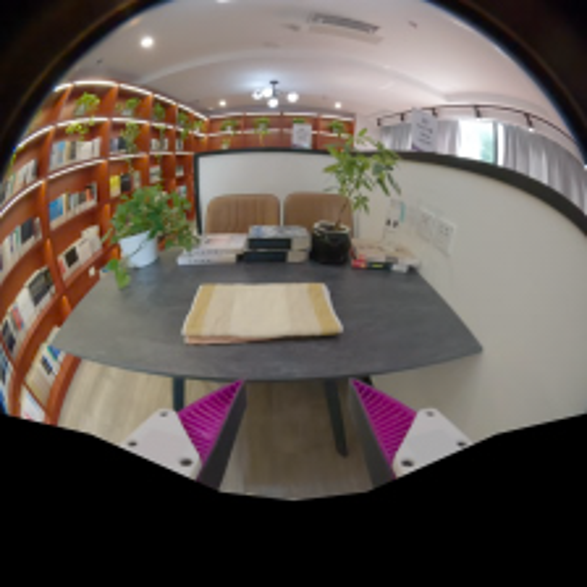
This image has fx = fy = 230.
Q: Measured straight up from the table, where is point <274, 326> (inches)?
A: 0.7
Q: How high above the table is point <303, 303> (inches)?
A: 0.8
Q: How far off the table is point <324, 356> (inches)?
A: 0.0
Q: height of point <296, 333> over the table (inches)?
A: 0.7
